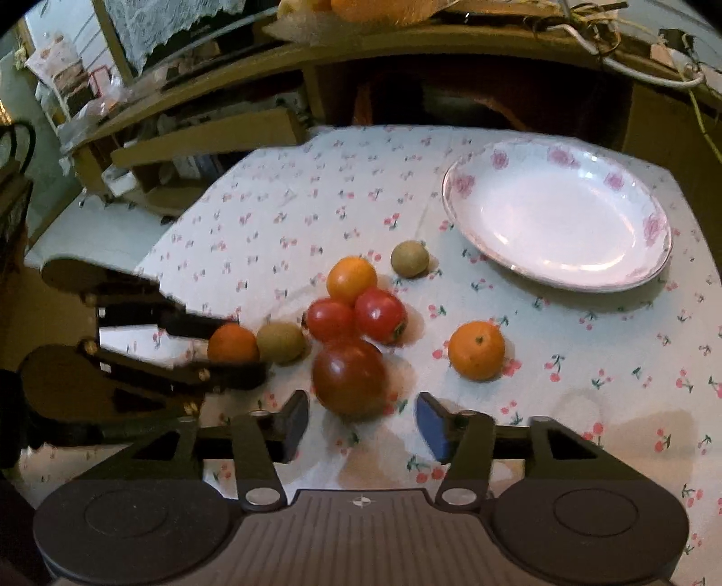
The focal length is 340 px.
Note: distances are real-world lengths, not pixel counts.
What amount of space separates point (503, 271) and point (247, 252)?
0.216m

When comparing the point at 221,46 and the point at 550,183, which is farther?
the point at 221,46

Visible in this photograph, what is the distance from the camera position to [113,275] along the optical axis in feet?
0.546

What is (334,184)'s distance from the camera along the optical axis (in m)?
0.324

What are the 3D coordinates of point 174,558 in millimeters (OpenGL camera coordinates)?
(-29, -37, -35)

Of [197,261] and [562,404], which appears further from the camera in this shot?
[197,261]

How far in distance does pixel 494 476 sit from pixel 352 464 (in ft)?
0.237

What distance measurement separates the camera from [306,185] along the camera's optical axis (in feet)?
1.100

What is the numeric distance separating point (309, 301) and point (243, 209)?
6.69 inches

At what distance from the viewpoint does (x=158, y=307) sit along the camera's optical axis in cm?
17.6

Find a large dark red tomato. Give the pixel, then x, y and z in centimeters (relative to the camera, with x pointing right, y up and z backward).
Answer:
(349, 376), at (-0.6, -2.7, -15.2)

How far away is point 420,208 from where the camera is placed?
27.2 centimetres

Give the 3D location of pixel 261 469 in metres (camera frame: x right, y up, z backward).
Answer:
(-0.022, -0.033, -0.065)

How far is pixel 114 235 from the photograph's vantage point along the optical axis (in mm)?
1015

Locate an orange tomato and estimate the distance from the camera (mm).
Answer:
(351, 280), 209 mm

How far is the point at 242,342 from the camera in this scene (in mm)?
194

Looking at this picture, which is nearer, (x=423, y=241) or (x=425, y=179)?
(x=423, y=241)

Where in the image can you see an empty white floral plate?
[510,252]

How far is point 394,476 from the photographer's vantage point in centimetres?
15.3

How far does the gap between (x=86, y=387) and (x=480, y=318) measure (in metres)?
0.212
